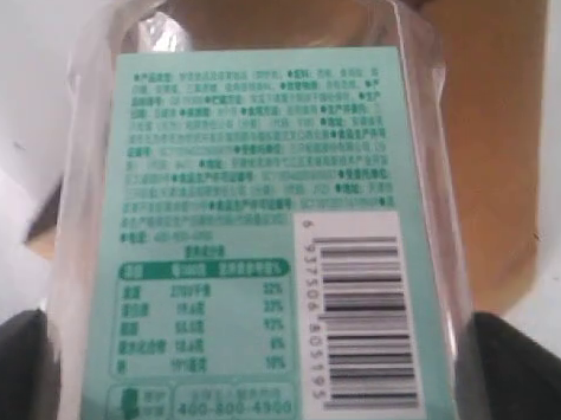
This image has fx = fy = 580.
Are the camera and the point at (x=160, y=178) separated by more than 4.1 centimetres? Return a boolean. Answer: True
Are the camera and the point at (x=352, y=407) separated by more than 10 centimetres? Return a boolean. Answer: False
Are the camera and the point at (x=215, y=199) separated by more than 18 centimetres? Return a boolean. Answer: False
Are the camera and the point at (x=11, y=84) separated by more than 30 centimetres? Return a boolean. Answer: True
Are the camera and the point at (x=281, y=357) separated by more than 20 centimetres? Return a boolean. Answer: False
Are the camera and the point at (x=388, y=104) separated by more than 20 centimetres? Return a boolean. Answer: False
